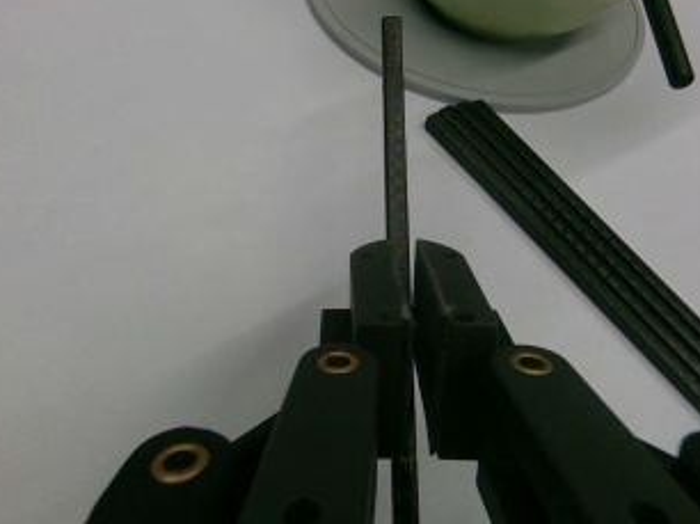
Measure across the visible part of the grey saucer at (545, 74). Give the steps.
Physical size ≈ 13.4 cm
Edge pixels: (325, 31), (635, 60)
Apparent size = √((635 - 325)² + (60 - 31)²) = 311 px
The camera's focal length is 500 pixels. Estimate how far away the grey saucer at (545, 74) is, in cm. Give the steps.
Depth = focal length × physical size / apparent size = 500 × 13.4 / 311 = 21.5 cm
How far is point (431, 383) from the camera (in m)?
0.082
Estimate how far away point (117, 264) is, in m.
0.145
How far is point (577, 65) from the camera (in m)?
0.207
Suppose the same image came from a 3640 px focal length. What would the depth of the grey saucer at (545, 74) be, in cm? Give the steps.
Depth = focal length × physical size / apparent size = 3640 × 13.4 / 311 = 156.8 cm
